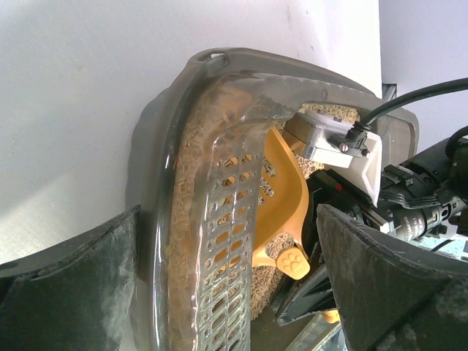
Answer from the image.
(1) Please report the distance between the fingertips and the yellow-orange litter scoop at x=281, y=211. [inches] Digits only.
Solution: 2.6
